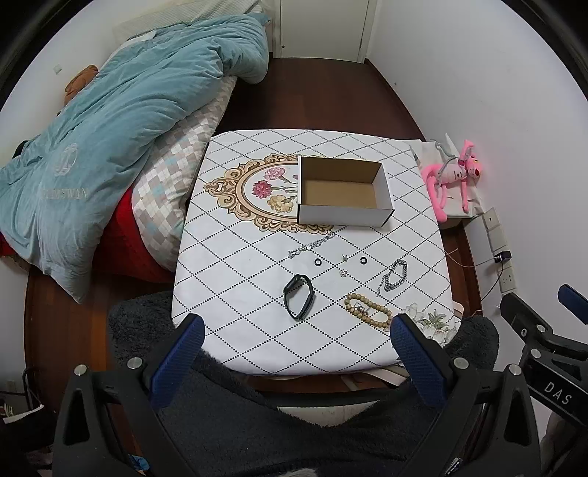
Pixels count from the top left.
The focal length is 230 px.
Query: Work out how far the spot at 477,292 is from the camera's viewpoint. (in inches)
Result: roughly 30.1 in
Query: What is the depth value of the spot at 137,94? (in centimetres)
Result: roughly 35.9 cm
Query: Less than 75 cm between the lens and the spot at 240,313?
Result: yep
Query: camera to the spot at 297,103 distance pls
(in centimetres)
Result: roughly 129.8 cm
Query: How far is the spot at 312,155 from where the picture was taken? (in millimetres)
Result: roughly 516 mm
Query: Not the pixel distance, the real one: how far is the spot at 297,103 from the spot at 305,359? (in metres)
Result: roughly 1.510 m
